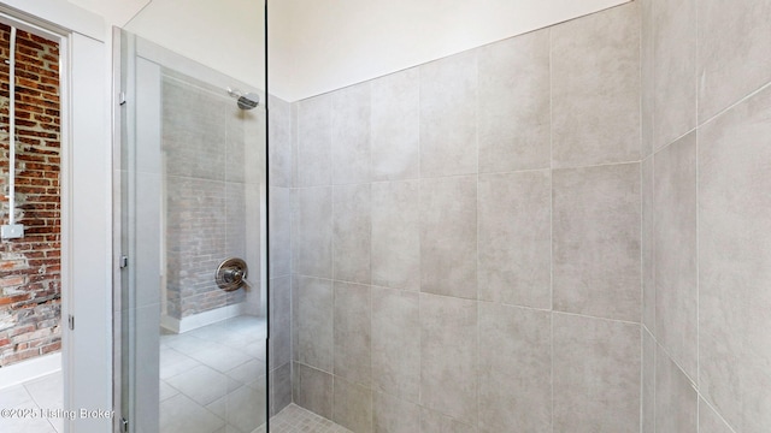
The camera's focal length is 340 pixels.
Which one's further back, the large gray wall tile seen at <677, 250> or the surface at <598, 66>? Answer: surface at <598, 66>
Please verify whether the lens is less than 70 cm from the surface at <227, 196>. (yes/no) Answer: no
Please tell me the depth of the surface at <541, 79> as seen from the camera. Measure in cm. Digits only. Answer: 127
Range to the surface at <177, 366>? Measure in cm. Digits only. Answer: 128
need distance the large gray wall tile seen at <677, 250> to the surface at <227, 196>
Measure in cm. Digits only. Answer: 136
